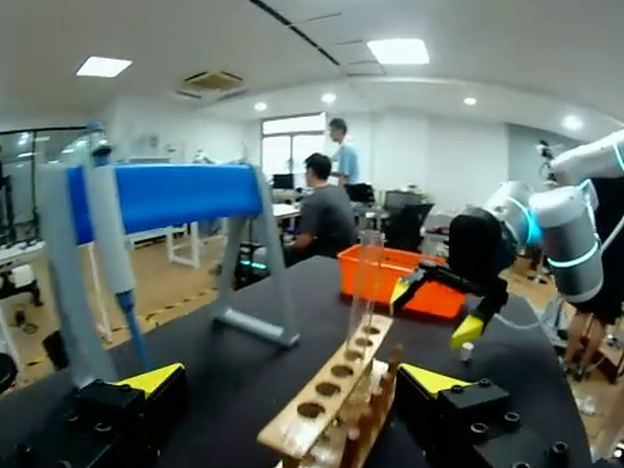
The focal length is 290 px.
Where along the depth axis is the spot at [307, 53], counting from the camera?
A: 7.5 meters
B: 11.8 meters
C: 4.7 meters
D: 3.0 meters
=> D
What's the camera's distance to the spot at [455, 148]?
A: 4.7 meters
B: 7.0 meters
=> A
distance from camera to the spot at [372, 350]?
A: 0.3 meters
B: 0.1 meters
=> A
